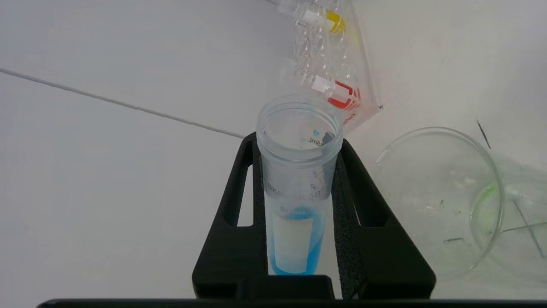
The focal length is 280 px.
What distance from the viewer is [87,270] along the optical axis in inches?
11.36

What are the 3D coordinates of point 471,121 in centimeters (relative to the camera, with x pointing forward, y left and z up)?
(23.4, -17.2, 2.6)

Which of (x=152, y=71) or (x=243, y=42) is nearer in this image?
(x=152, y=71)

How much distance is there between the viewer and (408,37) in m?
0.323

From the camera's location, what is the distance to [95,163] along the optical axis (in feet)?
1.109

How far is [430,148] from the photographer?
0.263 meters

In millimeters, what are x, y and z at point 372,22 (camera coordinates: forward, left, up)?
(393, -146, 186)

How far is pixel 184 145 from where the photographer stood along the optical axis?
0.398m

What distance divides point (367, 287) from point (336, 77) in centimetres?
32.6

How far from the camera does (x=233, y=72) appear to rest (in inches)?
19.35

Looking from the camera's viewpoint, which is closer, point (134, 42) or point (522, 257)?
point (522, 257)

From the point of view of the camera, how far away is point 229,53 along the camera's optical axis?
50.6 cm

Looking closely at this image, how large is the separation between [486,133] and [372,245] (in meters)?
0.213

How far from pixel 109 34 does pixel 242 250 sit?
46.0 cm

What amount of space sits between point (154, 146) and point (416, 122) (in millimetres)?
327

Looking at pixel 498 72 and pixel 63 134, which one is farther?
pixel 63 134

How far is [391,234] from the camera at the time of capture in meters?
0.075
